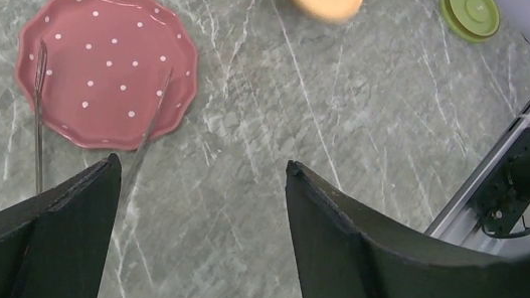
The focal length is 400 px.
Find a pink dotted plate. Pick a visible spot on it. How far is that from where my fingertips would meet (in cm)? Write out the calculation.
Where the fingertips would meet: at (202, 168), depth ≈ 14.9 cm
Pink dotted plate: at (115, 42), depth ≈ 45.7 cm
Forward = object depth - fingertip depth = 45.7 - 14.9 = 30.8 cm
Right of the fingertips ≈ -11.3 cm
Down from the fingertips ≈ -10.9 cm
Total distance = √(forward² + right² + down²) = √(30.8² + (-11.3)² + (-10.9)²) = 34.6 cm
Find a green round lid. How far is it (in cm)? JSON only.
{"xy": [473, 7], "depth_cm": 65.1}
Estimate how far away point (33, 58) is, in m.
0.422
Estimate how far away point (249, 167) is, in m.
0.474
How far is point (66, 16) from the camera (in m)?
0.448
